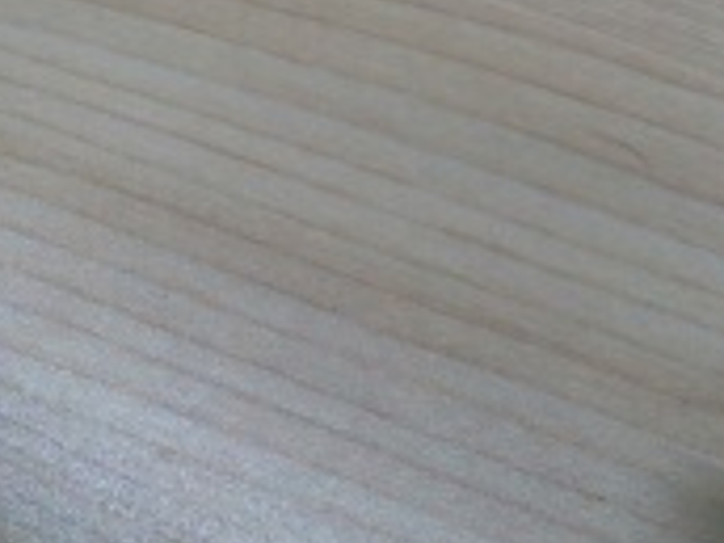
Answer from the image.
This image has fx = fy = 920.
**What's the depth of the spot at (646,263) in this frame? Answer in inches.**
I'd say 4.7 in.

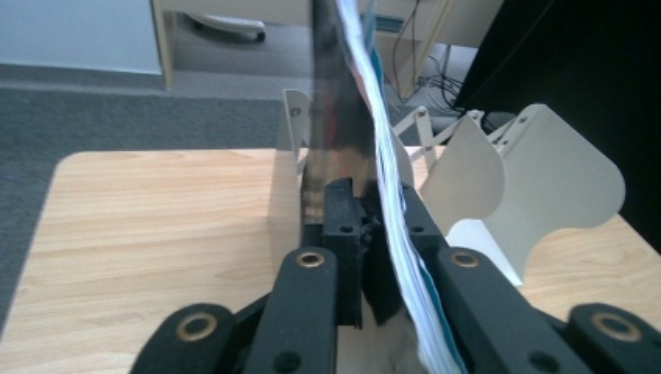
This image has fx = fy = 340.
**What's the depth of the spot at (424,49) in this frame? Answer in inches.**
I'd say 65.9 in.

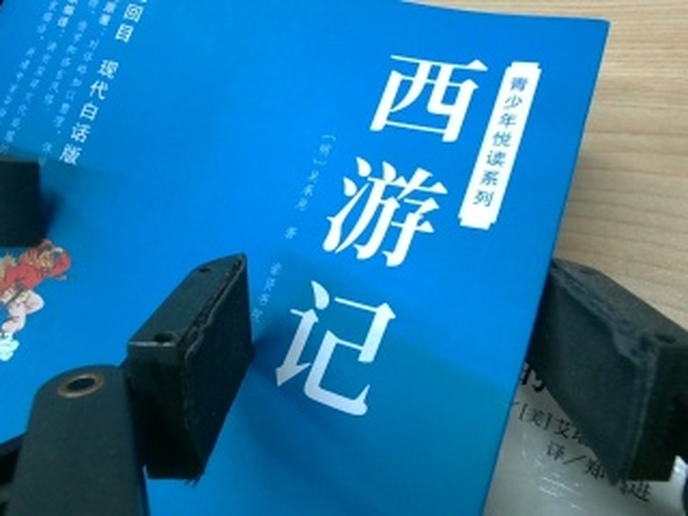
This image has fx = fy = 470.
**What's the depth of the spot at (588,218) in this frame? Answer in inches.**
I'd say 5.3 in.

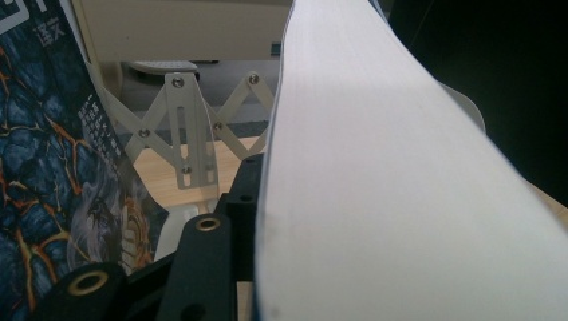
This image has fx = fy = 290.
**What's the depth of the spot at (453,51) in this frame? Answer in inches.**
I'd say 51.3 in.

